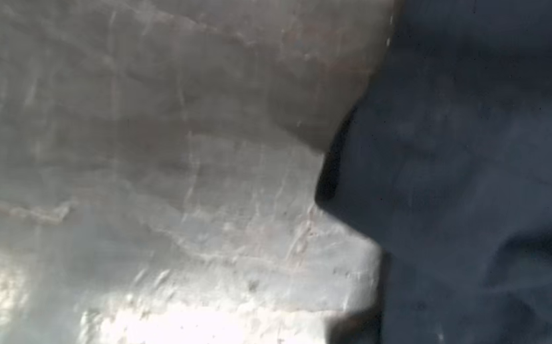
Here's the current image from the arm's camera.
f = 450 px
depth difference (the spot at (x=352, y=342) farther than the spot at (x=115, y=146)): 2.8 cm
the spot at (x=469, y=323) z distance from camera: 15.7 cm
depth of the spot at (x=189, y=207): 14.2 cm
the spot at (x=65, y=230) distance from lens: 13.5 cm
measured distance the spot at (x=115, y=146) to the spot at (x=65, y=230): 2.4 cm
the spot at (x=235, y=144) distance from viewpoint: 14.1 cm
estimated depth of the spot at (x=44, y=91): 12.8 cm
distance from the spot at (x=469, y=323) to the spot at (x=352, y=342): 4.4 cm
